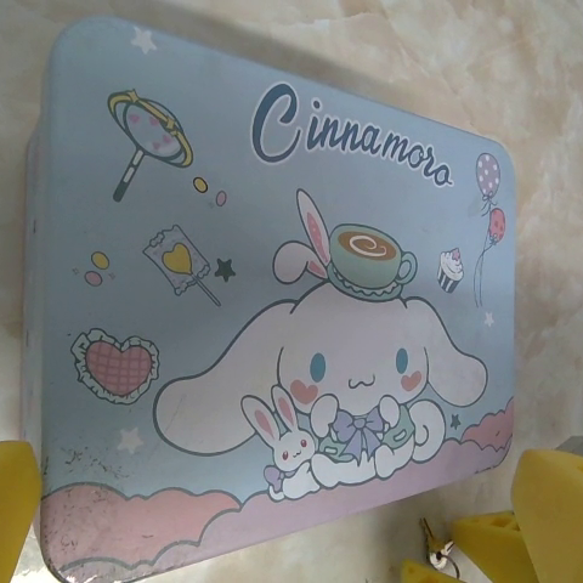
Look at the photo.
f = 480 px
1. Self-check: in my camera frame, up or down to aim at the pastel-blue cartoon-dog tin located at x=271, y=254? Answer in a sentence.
Move the hand up.
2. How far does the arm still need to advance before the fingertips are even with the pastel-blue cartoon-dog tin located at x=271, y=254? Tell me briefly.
The pastel-blue cartoon-dog tin located at x=271, y=254: 5.2 cm.
